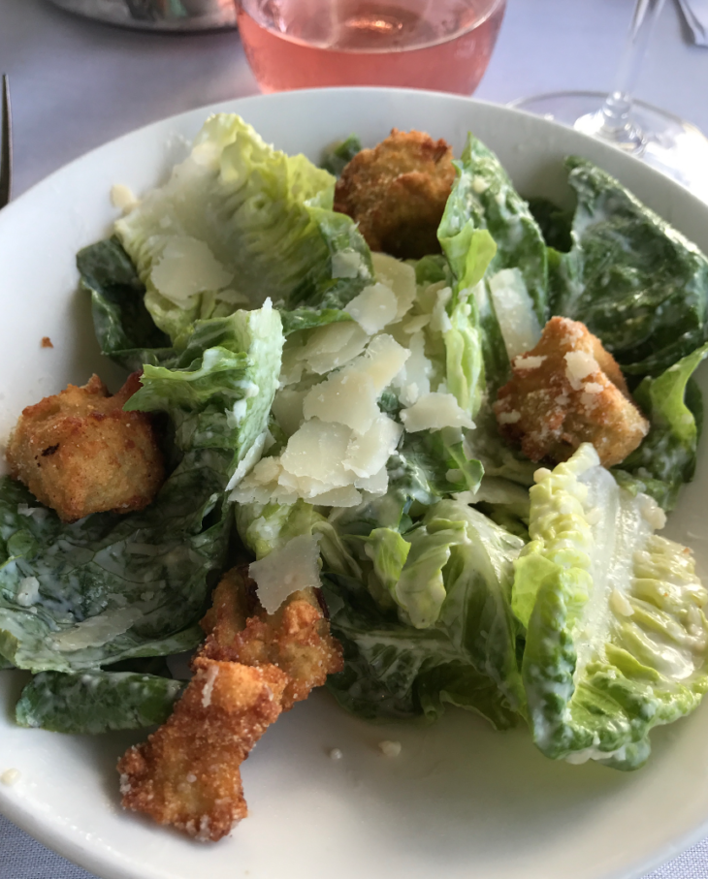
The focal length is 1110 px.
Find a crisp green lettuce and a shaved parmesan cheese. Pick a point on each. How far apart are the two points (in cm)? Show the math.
Crisp green lettuce: at (241, 234), depth: about 33.2 cm
Shaved parmesan cheese: at (97, 629), depth: about 27.4 cm
Gap in the image plane: about 11.2 cm
Depth gap = 33.2 - 27.4 = 5.8 cm
Distance = sqrt(gap in the image plane^2 + depth gap^2) = sqrt(11.2^2 + 5.8^2) = 12.6 cm
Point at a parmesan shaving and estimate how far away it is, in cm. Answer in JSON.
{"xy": [286, 572], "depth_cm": 27.0}
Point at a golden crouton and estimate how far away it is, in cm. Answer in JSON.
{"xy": [86, 451], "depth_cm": 28.1}
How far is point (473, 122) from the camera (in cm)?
36.2
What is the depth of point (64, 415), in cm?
28.9
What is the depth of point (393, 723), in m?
0.279
